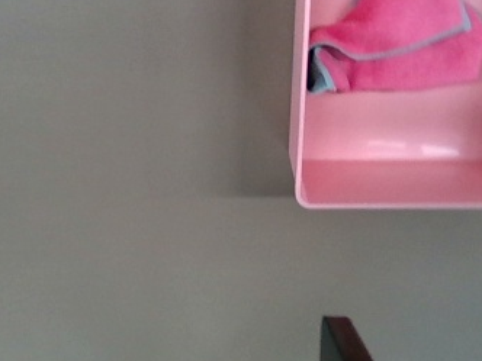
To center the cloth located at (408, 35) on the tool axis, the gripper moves 0.209 metres to the right and 0.101 metres up.
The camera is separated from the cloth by 0.518 metres.
